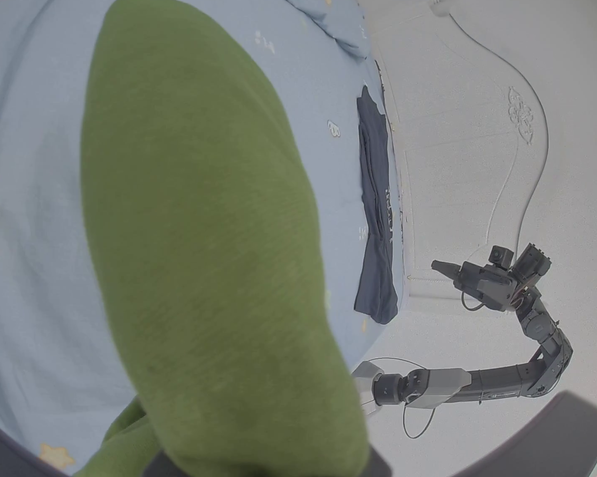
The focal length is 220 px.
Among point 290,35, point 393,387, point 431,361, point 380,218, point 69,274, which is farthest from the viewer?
point 431,361

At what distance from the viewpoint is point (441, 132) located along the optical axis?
2.483 feet

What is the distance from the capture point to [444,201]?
2.578 ft

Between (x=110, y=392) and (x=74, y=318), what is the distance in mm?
79

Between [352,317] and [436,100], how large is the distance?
3.000 feet

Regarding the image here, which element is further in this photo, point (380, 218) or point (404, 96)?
point (404, 96)

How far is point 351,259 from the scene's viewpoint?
48.9 cm

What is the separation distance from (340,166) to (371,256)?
0.247 metres

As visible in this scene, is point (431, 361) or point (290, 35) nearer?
point (290, 35)

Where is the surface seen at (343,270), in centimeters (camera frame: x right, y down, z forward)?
(9.4, 6.6, 45.6)

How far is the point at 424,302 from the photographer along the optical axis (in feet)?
2.761

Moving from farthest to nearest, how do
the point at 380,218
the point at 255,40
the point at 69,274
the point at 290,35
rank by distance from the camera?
the point at 380,218, the point at 290,35, the point at 255,40, the point at 69,274

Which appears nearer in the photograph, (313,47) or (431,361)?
(313,47)

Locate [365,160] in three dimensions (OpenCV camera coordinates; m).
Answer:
(0.190, -0.213, 0.579)

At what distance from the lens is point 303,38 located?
1.267 ft

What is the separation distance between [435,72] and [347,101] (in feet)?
2.007

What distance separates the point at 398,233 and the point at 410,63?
0.784 m

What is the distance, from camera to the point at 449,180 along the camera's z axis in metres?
0.763

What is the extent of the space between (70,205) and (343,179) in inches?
18.23

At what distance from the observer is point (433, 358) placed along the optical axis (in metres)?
0.813

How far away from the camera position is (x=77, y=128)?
0.360 feet

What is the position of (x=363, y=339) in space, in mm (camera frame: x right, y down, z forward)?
(180, 268, 553)

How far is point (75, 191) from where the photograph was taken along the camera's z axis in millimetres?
115
